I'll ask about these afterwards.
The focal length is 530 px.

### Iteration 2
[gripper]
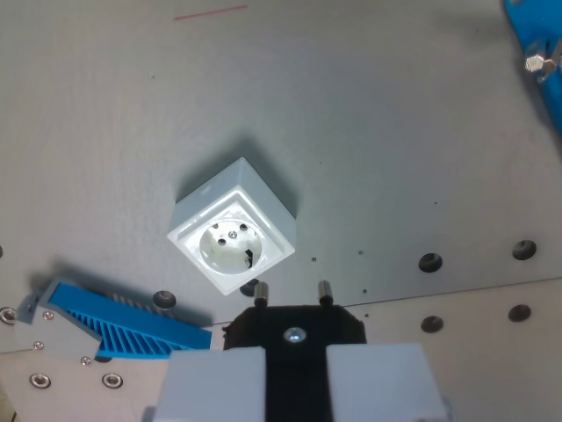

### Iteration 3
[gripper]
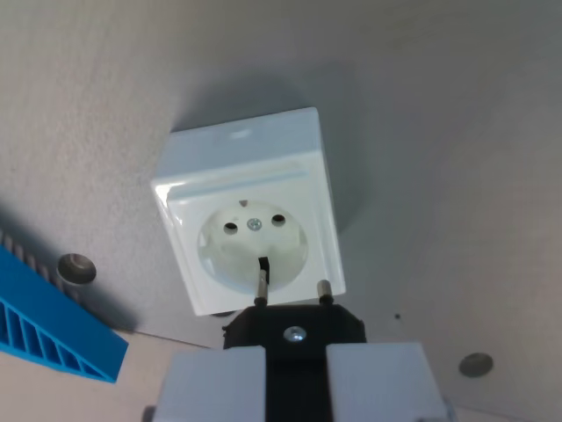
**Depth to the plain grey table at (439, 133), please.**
Around 8.7 in.

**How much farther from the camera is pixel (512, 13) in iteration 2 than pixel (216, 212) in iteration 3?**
4.8 in.

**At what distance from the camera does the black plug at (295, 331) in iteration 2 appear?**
Around 4.6 in.

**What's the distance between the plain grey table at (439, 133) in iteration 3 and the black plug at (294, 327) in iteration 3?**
Around 5.4 in.

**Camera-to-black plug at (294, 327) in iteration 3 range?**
Around 4.6 in.

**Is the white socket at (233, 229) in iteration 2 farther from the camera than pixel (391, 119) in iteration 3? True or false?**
True.

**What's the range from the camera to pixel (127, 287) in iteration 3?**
Around 10.3 in.

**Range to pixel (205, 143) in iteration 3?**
Around 8.0 in.

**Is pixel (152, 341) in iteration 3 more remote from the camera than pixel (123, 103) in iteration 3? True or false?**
True.

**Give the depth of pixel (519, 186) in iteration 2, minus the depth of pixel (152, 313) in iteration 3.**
4.4 in.

